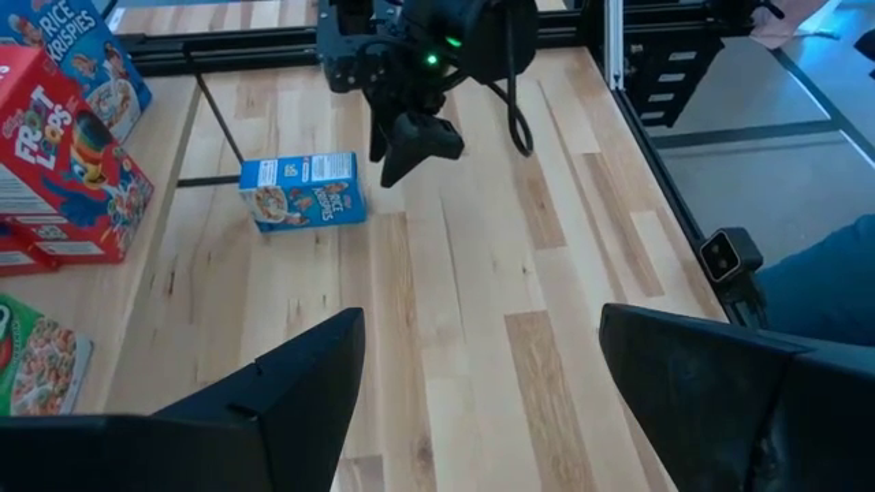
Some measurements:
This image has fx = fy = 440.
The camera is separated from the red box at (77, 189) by 0.270 m.
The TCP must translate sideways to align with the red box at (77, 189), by 0.236 m to the left.
